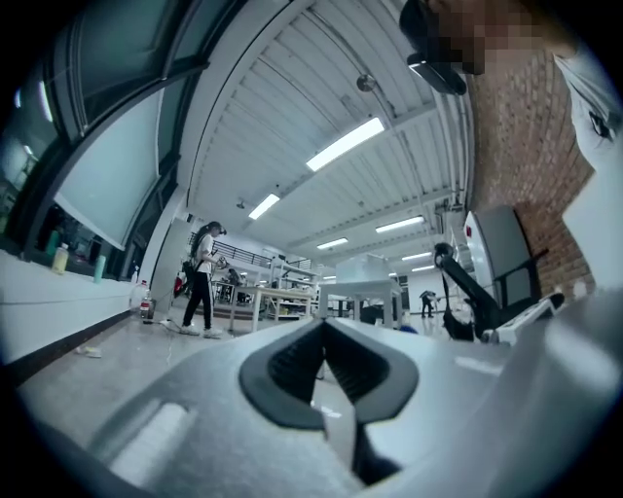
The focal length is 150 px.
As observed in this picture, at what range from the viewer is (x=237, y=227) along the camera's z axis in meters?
4.385

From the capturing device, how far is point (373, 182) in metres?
2.576

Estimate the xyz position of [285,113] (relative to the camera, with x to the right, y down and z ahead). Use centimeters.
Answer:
(-41.4, -176.8, 151.4)

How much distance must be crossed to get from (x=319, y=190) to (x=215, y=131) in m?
2.121

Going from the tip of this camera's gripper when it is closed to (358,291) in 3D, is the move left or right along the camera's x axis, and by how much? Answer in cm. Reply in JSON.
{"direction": "right", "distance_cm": 27.8}

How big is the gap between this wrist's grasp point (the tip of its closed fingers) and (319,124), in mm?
2328

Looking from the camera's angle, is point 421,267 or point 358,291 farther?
point 421,267

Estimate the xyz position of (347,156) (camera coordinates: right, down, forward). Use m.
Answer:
(0.443, -1.364, 1.963)

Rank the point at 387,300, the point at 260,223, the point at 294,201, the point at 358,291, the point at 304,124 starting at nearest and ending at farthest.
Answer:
1. the point at 387,300
2. the point at 358,291
3. the point at 304,124
4. the point at 294,201
5. the point at 260,223

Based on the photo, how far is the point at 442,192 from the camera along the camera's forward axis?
2.392 meters

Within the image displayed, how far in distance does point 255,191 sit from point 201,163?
1235mm

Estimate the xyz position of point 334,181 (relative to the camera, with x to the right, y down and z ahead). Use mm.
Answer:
(326, -1258, 2643)

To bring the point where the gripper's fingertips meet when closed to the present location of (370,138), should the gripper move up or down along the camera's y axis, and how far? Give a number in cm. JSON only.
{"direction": "up", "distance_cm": 151.7}

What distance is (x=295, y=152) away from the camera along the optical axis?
6.875ft

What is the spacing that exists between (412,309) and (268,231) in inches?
244.10

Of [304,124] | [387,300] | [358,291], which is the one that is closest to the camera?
[387,300]

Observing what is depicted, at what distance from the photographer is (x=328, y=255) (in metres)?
5.421

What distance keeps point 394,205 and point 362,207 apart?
75.0cm

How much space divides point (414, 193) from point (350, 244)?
2.799 metres

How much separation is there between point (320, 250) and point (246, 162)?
363.0 centimetres

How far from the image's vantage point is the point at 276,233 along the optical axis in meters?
4.713

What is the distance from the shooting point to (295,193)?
278.4 centimetres

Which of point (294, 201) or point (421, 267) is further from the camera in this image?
point (421, 267)

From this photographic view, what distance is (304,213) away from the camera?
3.646 metres

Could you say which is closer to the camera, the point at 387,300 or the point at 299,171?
the point at 387,300

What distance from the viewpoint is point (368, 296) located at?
5.079 feet

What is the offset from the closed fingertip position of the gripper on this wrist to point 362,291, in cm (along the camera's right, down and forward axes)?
(30.2, 24.6, 84.9)
